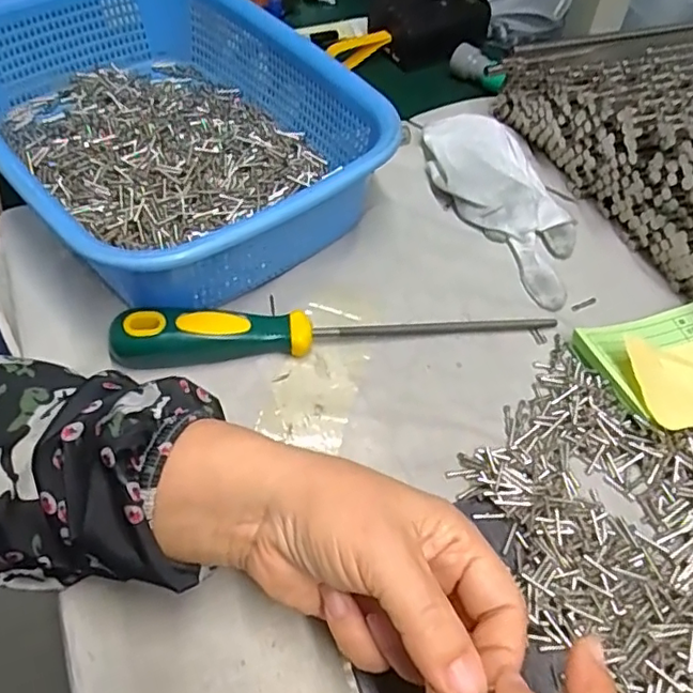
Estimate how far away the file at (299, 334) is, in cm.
35.0
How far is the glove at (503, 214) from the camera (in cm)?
42.7
